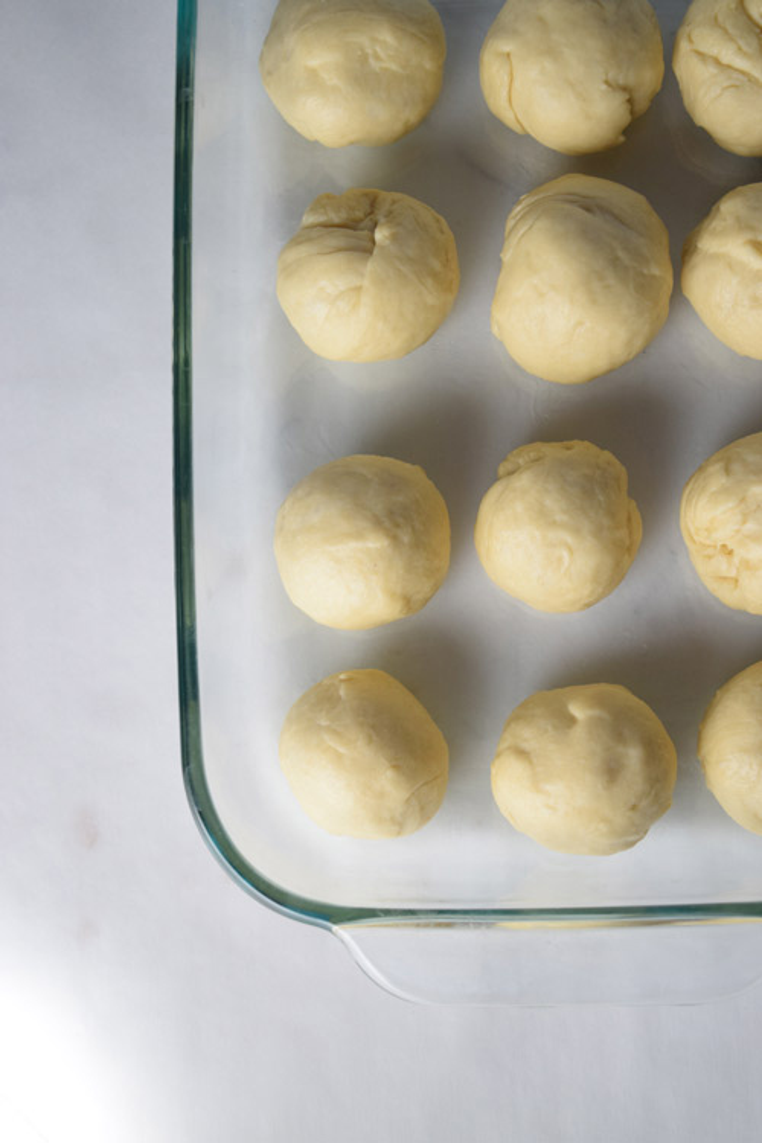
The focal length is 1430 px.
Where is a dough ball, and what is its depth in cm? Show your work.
Pixel: (581, 279)
Edges: (555, 380), (605, 179)
Size in pixels = √((605 − 555)² + (380 − 179)²) = 207 px
Actual size ≈ 5.6 cm
Depth = focal length × actual size ÷ size in pixels = 1430 × 5.6 ÷ 207 = 38.7 cm
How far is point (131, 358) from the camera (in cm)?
44.1
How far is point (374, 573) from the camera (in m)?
0.387
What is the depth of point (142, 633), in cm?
43.8
